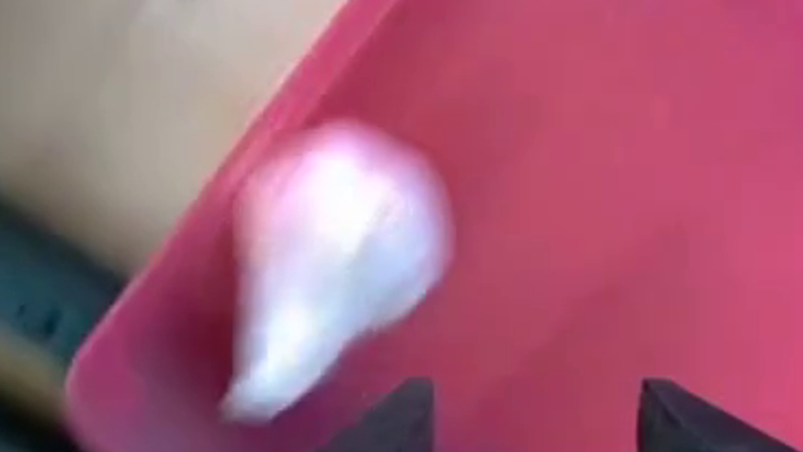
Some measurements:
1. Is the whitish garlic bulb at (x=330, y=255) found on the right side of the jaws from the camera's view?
No.
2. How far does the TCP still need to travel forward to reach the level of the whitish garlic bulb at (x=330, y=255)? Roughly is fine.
It's 7 centimeters.
